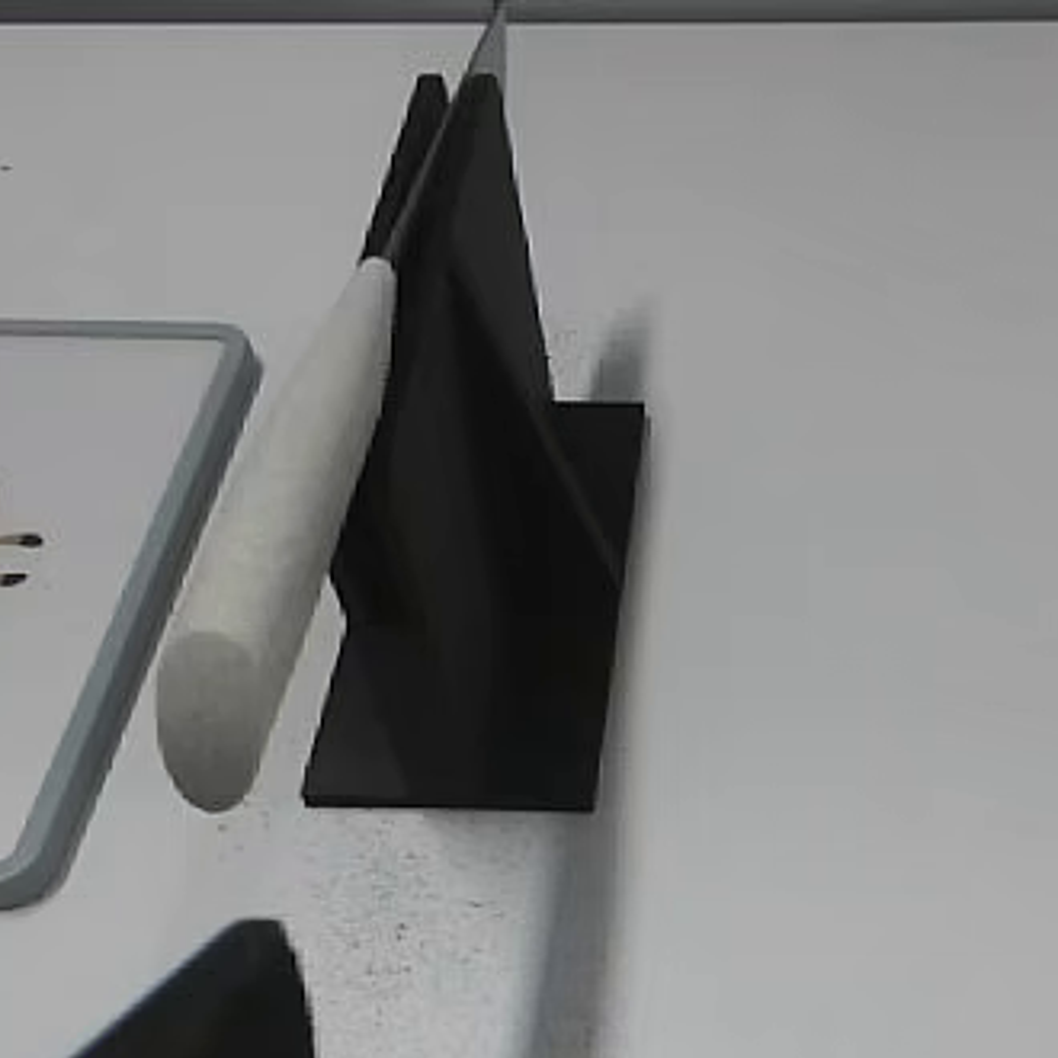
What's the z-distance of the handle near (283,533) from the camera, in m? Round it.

0.28m

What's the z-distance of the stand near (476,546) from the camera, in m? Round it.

0.40m

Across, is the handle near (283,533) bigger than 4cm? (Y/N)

N

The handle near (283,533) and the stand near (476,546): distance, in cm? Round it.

12cm

